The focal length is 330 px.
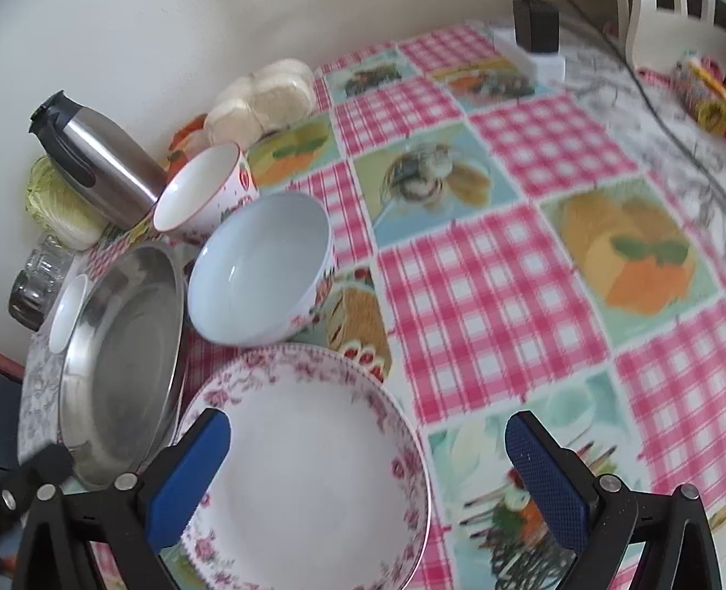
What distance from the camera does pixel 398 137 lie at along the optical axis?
295mm

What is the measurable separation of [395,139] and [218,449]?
0.969ft

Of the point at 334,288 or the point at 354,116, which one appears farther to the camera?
the point at 354,116

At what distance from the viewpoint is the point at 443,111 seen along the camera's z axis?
292mm

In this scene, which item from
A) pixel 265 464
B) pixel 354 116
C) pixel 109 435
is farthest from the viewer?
pixel 354 116

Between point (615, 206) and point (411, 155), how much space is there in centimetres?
17.9

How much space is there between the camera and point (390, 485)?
0.516 feet

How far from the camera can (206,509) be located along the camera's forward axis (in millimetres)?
179

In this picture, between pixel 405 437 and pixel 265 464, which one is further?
pixel 265 464

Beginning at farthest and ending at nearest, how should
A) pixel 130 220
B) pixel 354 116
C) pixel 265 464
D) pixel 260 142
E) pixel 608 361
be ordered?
pixel 130 220 → pixel 260 142 → pixel 354 116 → pixel 265 464 → pixel 608 361

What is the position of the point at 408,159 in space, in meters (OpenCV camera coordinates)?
(0.040, -0.121, 0.276)

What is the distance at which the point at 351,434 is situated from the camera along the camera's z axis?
0.180 meters

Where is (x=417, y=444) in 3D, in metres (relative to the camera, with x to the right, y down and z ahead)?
(0.026, 0.070, 0.143)

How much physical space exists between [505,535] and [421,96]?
1.284 feet

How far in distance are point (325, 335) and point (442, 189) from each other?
0.143m

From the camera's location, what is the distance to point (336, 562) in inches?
5.71

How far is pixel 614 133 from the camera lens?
0.216 m

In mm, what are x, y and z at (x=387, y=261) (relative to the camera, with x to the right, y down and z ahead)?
(17, -24, 234)

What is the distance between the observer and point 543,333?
173mm

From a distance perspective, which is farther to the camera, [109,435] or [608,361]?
[109,435]

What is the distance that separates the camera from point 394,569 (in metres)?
0.125

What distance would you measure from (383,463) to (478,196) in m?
0.196

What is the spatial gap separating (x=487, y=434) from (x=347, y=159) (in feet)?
0.873
